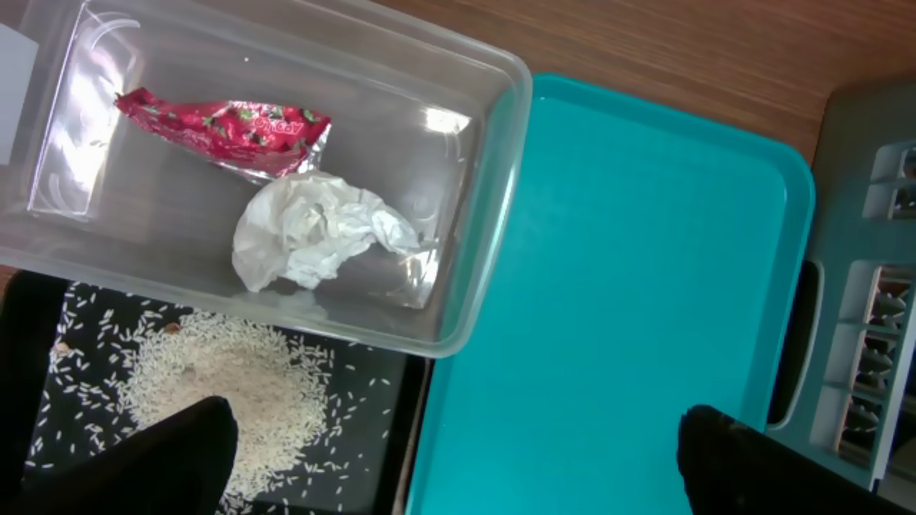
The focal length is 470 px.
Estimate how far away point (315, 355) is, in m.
0.36
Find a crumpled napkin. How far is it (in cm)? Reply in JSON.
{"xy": [322, 228], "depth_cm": 32.8}
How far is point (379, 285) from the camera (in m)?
0.36
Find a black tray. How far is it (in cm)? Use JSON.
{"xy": [357, 428], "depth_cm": 36.5}
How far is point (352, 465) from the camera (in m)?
0.37
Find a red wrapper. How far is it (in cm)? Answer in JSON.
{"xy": [221, 128], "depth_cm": 31.2}
